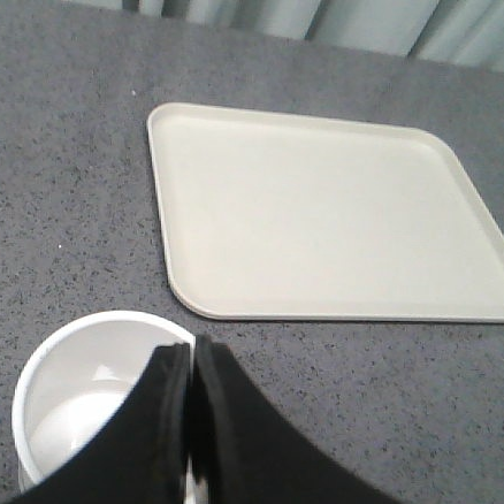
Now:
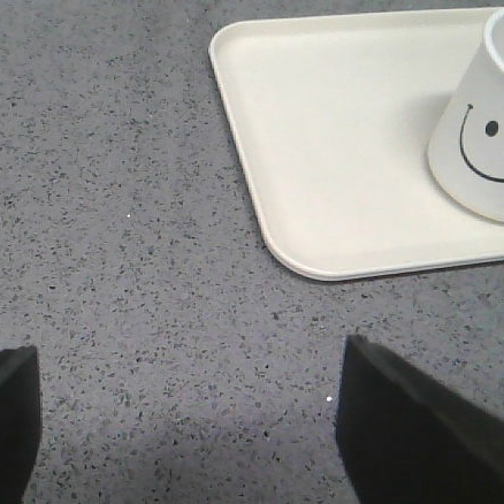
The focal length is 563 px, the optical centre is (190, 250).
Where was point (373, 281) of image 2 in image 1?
[248, 324]
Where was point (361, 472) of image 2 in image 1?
on the gripper
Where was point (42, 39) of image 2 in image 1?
[5, 87]
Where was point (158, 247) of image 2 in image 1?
[81, 275]
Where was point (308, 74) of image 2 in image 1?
[224, 153]
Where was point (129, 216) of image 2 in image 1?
[60, 247]
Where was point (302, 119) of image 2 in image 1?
[213, 188]
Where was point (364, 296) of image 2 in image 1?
[239, 334]
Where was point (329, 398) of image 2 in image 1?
hidden
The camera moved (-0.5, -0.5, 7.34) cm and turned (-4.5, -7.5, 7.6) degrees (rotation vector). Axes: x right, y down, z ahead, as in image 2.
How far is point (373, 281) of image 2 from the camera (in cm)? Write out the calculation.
In image 1: (248, 324)
Lens distortion: small
Corrected for the turn = (248, 324) rotated by (4.5, 7.5, -7.6) degrees = (330, 267)
Disparity in x = 330 - 373 = -43 px
Pixels from centre = 330 - 190 = 140 px
Depth = (focal length * move right - pixels from centre * move ahead) / disparity = (563 * (-0.5) - 140 * 7.34) / (-43) = (-281.5 - 1027.6) / (-43) = -1309.1 / (-43) = 30.4 cm
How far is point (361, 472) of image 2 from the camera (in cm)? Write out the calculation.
In image 1: it moves with the camera, so can't triangulate
Depth: about 10.1 cm
